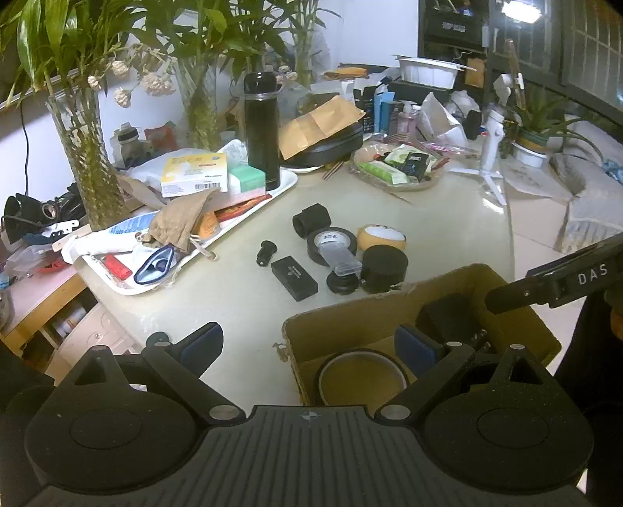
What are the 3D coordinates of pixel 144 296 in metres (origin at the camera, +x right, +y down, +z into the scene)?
(-0.228, 0.051, 0.355)

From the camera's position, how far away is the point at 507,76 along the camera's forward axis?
427mm

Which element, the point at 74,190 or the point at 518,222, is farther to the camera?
the point at 518,222

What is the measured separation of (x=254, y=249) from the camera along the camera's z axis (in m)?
0.433

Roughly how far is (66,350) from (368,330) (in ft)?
2.385

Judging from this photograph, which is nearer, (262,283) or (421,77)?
(262,283)

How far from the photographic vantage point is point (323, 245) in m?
0.396

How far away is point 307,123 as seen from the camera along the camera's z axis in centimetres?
59.8

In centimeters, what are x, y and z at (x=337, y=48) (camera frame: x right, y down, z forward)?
(16.3, -119.8, 131.2)

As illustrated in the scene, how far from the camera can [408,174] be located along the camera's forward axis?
0.580 meters

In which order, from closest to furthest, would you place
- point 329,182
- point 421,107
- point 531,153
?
1. point 329,182
2. point 421,107
3. point 531,153

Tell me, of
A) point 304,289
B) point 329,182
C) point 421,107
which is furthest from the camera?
point 421,107

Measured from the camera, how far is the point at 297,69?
79.4 cm

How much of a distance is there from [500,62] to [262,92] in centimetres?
167.0

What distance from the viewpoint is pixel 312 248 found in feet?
1.318

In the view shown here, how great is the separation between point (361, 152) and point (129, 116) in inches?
31.25

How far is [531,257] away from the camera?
1.089 meters

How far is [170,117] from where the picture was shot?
86.6cm

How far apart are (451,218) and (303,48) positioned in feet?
2.303

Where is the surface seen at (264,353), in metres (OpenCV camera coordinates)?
(-0.047, 0.099, 0.295)

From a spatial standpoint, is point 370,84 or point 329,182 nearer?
point 329,182

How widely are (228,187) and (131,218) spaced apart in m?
0.180

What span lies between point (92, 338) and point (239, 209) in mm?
543
